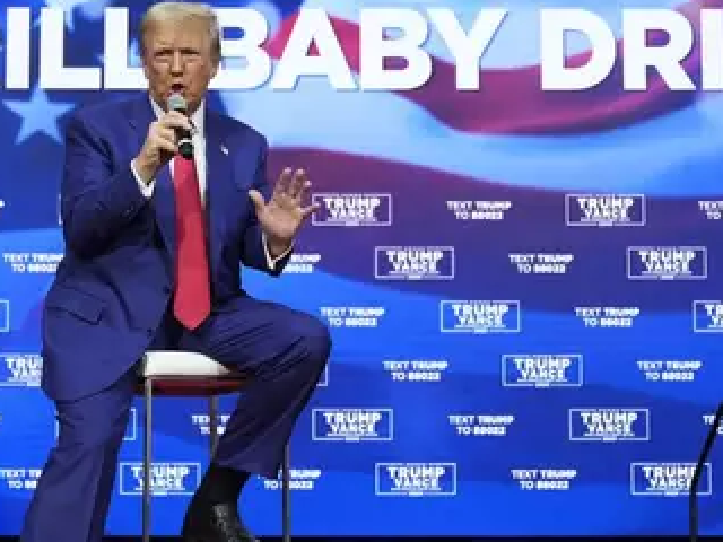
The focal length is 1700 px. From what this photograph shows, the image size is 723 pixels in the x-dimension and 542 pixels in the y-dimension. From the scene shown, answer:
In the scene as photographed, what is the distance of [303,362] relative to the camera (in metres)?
3.70

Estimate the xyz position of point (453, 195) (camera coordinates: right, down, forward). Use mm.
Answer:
(398, -330, 7427)

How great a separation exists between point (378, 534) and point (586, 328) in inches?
49.7

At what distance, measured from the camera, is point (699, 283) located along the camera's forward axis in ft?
24.4

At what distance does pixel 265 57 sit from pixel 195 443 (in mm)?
1705

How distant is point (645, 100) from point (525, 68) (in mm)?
543

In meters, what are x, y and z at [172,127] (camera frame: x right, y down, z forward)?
(-0.38, -0.29, 3.38)

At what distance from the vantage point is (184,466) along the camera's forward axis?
727 centimetres

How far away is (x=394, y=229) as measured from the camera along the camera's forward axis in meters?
7.39

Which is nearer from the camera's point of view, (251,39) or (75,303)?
(75,303)

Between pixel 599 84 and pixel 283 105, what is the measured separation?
1391 mm

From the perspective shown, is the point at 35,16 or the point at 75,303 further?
the point at 35,16

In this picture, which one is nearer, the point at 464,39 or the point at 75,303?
the point at 75,303

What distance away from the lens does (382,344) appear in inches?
289

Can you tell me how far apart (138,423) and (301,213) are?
12.3 feet

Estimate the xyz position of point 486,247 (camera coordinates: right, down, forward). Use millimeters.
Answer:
(545, -103, 7410)

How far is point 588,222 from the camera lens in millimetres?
7438

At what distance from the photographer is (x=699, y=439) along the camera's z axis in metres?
7.36

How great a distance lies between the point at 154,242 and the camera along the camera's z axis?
12.1 feet

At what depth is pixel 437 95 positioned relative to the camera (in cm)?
747

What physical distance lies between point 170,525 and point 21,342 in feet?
3.34
